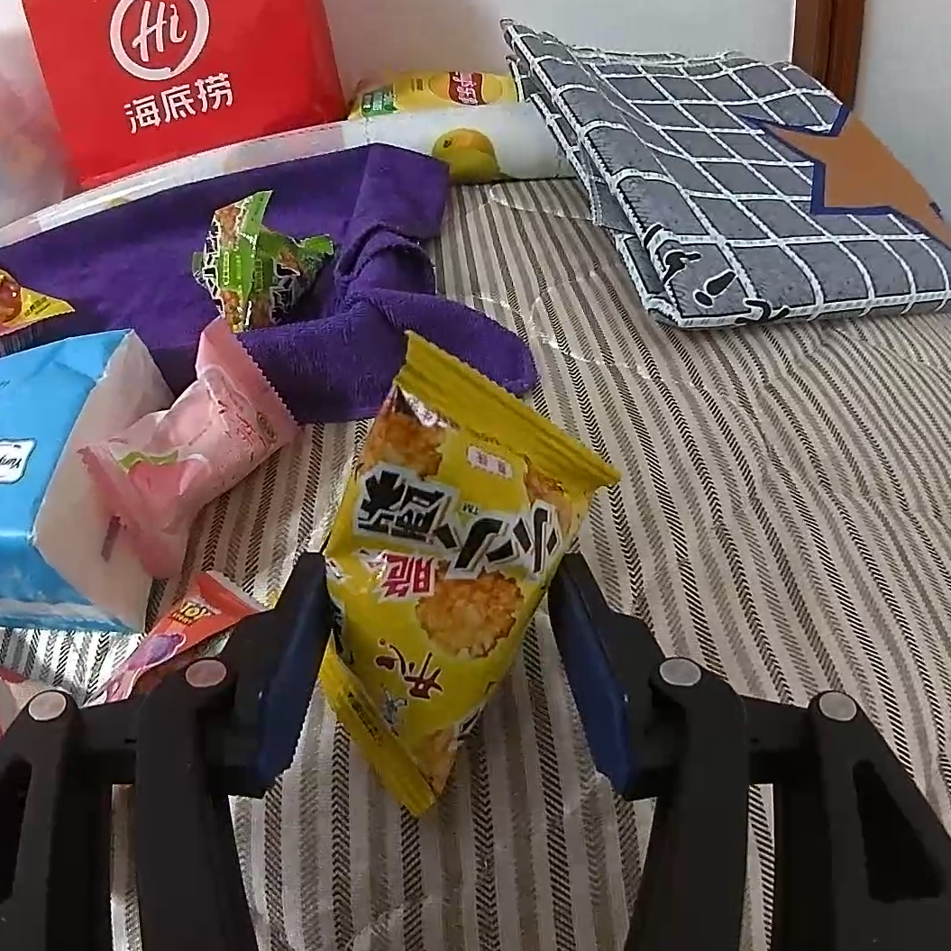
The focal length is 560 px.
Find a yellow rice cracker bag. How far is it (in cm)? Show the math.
Pixel: (451, 567)
Opposite edges: (331, 527), (522, 634)
Apparent size = sqrt((522 - 331)**2 + (634 - 527)**2) = 219 px
Actual size ~ 4.1 cm
Depth = focal length * actual size / apparent size = 560 * 4.1 / 219 = 10.5 cm
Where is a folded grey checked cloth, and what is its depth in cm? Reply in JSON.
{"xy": [748, 170], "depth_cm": 26.4}
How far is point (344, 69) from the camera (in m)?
0.42
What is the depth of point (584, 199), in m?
0.33
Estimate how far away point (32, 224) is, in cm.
32.7
